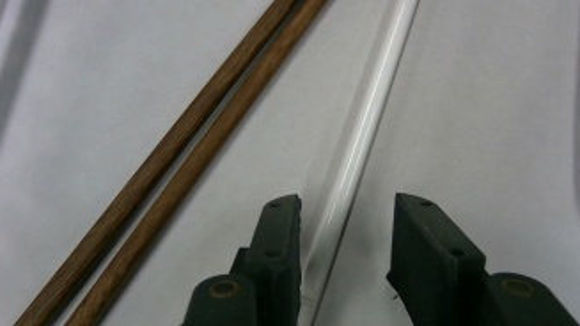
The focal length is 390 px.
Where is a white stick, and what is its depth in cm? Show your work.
Location: (344, 170)
Edge pixels: (321, 189), (353, 199)
Size in the image = √((353 − 321)² + (199 − 189)²) = 34 px
Physical size ≈ 1.0 cm
Depth = focal length × physical size / size in the image = 390 × 1.0 / 34 = 11.5 cm
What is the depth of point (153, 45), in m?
0.119
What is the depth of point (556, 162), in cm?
12.0
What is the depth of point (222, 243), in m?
0.119
